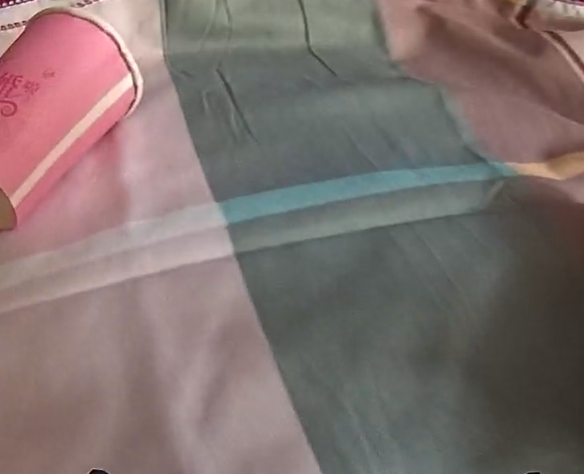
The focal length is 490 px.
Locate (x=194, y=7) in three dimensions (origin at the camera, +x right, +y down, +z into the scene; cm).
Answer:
(-6.2, -15.1, 28.9)

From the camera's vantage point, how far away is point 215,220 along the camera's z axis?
0.651ft

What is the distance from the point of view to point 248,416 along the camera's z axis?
0.143 metres

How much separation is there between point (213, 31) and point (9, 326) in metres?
0.224

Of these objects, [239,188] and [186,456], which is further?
[239,188]

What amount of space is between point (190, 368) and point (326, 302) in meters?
0.054

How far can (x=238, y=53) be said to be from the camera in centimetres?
30.0

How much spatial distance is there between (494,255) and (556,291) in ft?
0.107

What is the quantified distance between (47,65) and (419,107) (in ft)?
0.650

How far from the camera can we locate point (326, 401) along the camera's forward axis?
0.149 metres

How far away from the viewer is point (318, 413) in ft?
0.478

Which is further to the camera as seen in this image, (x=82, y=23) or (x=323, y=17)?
(x=323, y=17)

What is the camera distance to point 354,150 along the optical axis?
23.9 centimetres

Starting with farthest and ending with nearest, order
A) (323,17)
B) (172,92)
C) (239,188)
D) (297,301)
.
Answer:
(323,17) → (172,92) → (239,188) → (297,301)

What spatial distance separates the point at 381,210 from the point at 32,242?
14.9cm

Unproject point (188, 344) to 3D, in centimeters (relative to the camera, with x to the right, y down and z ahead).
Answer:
(-3.5, 3.5, 15.9)

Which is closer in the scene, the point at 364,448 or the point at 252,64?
the point at 364,448

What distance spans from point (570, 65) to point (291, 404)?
1.088 ft

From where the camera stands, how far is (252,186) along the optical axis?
214 mm

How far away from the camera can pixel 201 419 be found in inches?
5.56

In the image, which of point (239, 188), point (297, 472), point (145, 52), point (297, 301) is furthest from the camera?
point (145, 52)

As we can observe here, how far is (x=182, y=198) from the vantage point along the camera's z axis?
8.10 inches

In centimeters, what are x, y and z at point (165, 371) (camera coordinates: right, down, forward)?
(-4.1, 4.2, 15.1)
